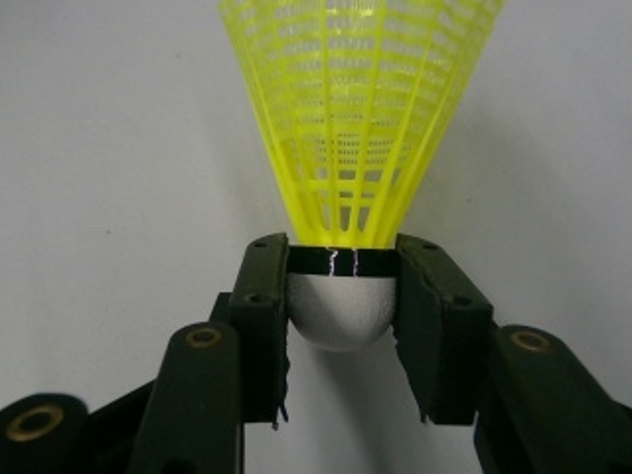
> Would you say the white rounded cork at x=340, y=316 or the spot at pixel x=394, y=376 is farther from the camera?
The spot at pixel x=394, y=376
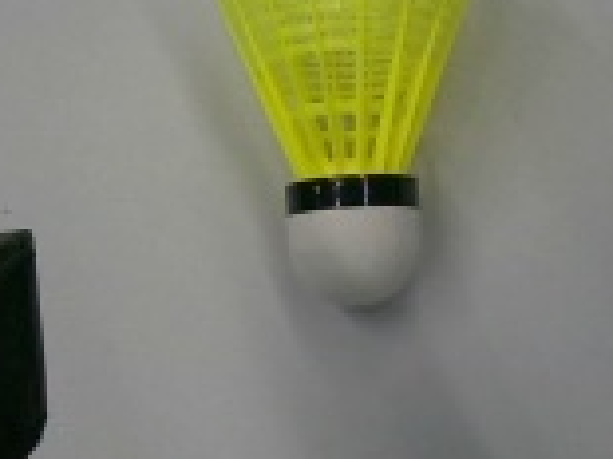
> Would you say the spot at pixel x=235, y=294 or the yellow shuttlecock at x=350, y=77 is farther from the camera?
The spot at pixel x=235, y=294
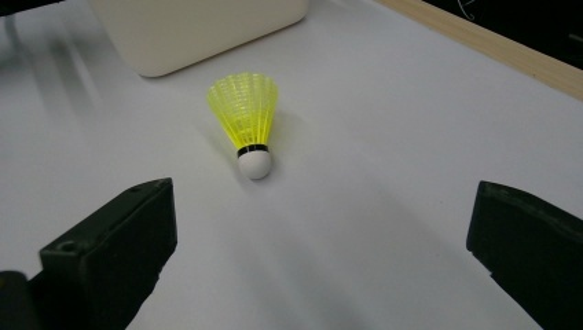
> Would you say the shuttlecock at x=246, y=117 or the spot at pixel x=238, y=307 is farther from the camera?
The shuttlecock at x=246, y=117
